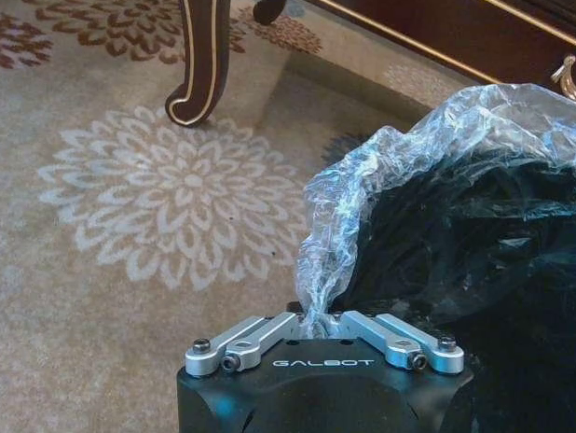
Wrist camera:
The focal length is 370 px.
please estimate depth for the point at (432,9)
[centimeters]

54.6

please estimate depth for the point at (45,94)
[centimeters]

69.9

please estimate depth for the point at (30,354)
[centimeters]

41.5

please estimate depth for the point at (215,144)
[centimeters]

77.5

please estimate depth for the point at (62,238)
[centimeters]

52.1

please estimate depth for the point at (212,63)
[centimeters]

67.9

